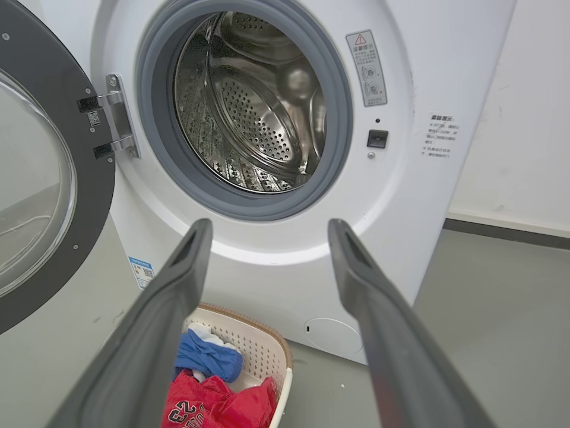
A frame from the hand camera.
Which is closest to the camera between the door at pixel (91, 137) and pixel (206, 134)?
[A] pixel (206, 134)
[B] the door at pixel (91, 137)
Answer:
B
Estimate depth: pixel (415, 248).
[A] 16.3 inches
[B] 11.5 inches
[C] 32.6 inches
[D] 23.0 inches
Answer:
A
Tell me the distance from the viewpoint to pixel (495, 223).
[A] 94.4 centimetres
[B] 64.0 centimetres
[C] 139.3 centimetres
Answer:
A
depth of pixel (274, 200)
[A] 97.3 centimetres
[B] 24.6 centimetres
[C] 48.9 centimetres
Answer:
C
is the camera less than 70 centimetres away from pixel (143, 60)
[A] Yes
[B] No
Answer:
A
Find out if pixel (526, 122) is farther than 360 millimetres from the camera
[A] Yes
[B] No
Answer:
A
